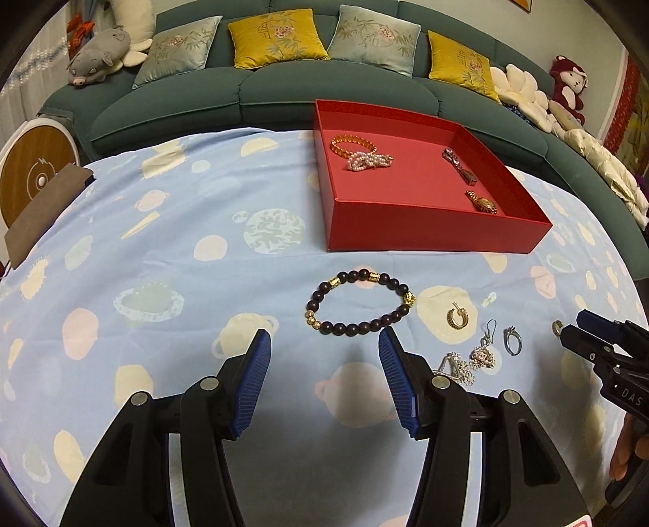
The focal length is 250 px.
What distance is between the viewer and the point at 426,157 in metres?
0.31

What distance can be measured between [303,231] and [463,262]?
0.14 metres

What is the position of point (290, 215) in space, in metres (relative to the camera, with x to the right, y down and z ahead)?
(-0.031, -0.050, 0.215)

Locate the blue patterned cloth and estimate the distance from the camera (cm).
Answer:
(122, 243), 17.2 cm

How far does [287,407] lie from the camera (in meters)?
0.13

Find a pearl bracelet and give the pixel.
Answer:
(369, 161)

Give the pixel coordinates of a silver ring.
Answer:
(512, 343)

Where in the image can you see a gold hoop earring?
(457,318)

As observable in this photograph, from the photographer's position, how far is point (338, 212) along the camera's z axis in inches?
6.31

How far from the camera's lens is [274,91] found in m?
0.65

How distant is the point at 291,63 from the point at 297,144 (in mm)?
815

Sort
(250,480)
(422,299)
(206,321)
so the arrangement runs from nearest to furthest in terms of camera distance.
(250,480)
(206,321)
(422,299)

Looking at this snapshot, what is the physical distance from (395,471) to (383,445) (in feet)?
0.06

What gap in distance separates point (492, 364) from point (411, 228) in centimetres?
12.0

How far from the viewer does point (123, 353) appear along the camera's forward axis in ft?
0.41

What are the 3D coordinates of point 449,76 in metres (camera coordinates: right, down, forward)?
(0.603, -0.960, 0.836)

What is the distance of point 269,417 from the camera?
122 millimetres

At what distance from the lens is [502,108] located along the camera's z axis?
31.14 inches

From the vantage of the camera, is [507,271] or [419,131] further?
[419,131]

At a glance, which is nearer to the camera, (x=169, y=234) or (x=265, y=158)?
(x=169, y=234)

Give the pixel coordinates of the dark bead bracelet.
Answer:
(359, 302)

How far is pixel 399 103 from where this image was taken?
2.269ft

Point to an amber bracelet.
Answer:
(351, 144)
